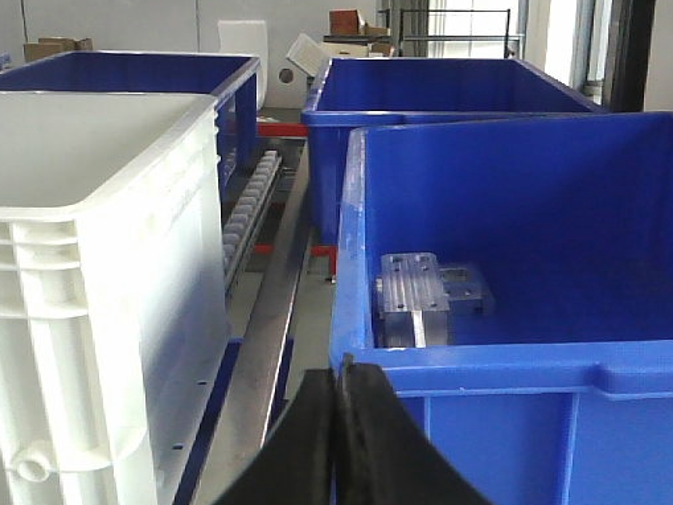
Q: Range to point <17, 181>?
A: 59 cm.
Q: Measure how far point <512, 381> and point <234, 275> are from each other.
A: 49 cm.
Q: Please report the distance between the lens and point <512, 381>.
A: 30 cm.
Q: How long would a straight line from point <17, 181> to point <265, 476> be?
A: 59 cm.
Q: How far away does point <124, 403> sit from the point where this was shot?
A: 35 cm.
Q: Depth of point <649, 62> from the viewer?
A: 93 cm.
